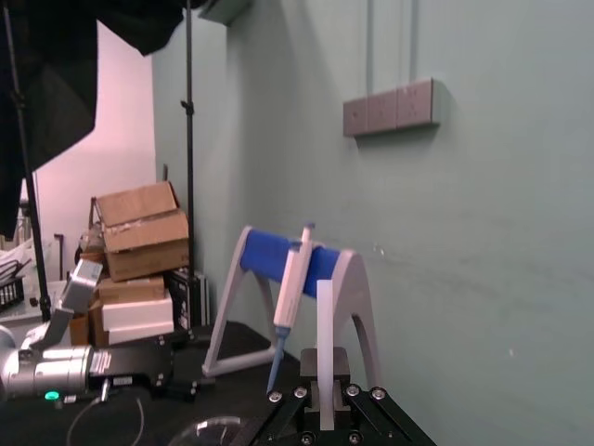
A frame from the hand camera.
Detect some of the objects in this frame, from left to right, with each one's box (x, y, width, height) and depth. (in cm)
black plastic crate: [0, 278, 24, 35]; 116.2 cm
black cloth: [0, 322, 299, 124]; 61.6 cm
black cloth: [0, 0, 183, 237]; 112.8 cm
cardboard box: [97, 182, 91, 100]; 177.9 cm
cardboard box: [97, 276, 68, 29]; 169.3 cm
white box: [102, 292, 71, 39]; 170.5 cm
white box: [109, 321, 65, 24]; 168.9 cm
blue and white pipette stand: [202, 227, 180, 160]; 61.6 cm
pipette: [266, 224, 48, 169]; 49.5 cm
pink wall socket: [343, 98, 25, 39]; 89.6 cm
pink wall socket: [368, 90, 28, 43]; 82.6 cm
pink wall socket: [396, 80, 37, 48]; 75.4 cm

